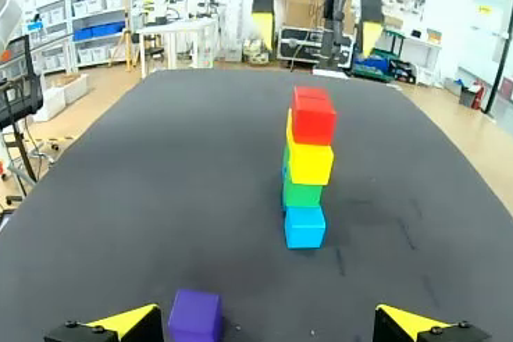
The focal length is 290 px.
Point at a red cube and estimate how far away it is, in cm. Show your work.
Location: (314, 118)
Endpoints: (292, 116), (335, 116)
Span in pixels = 335 - 292 = 43 px
True span: about 3.4 cm
Distance from the camera = focal length * true span / span in pixels = 290 * 3.4 / 43 = 22.9 cm
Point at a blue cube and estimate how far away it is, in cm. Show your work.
Location: (305, 223)
Endpoints: (305, 207), (305, 248)
Span in pixels = 248 - 207 = 41 px
True span: about 3.6 cm
Distance from the camera = focal length * true span / span in pixels = 290 * 3.6 / 41 = 25.5 cm
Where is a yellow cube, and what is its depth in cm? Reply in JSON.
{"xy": [312, 161], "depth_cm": 23.2}
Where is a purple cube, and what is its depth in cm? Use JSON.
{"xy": [196, 320], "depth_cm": 17.3}
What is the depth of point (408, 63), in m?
3.906
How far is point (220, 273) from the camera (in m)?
0.240
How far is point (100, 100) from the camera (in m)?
2.475
